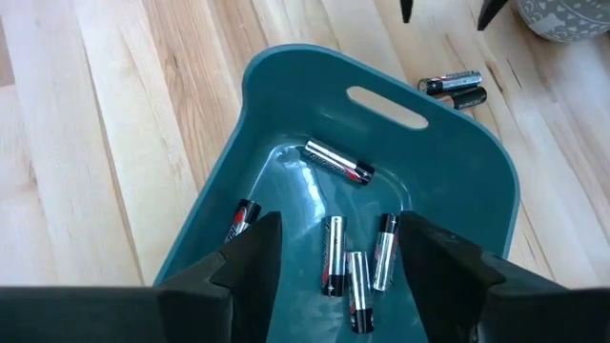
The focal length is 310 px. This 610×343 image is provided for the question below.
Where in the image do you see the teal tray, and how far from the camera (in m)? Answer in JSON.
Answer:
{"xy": [477, 171], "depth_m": 0.165}

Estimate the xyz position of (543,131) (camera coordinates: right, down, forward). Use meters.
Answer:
(0.198, -0.035, 0.259)

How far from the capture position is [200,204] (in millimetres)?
150

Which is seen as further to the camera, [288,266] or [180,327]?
[288,266]

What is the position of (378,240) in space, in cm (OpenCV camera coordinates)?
(4.6, 4.5, 20.4)

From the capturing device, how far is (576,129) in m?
0.265

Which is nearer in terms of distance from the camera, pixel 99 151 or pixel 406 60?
pixel 99 151

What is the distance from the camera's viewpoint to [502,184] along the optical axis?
0.153 m

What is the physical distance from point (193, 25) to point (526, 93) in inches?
10.96

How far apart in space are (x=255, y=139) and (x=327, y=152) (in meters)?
0.047

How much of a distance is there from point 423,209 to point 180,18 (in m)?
0.220

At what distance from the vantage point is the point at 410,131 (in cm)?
17.7

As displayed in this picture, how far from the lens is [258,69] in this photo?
0.145 metres

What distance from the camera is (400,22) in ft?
0.847

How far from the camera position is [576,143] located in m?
0.262

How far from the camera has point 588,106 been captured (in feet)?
0.895

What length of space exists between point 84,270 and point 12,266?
37mm

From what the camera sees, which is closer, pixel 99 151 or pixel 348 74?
pixel 348 74
